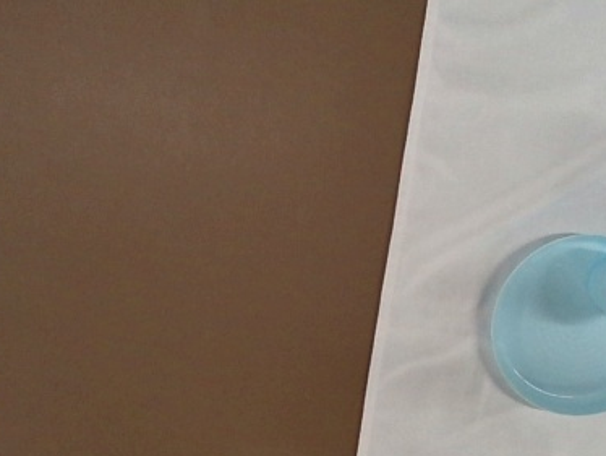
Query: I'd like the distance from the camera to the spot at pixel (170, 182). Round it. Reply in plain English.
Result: The camera depth at the spot at pixel (170, 182) is 63 cm.
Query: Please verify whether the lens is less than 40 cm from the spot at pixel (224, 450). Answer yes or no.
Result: No.
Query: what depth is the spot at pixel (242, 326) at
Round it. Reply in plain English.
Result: From the viewpoint of this photo, the spot at pixel (242, 326) is 64 cm away.
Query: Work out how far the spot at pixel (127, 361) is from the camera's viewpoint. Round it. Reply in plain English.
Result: Seen from the camera, the spot at pixel (127, 361) lies at a depth of 65 cm.
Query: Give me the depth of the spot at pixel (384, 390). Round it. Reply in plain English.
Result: From the look of it, the spot at pixel (384, 390) is 63 cm from the camera.
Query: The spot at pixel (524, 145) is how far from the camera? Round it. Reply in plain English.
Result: In camera coordinates, the spot at pixel (524, 145) has a depth of 61 cm.
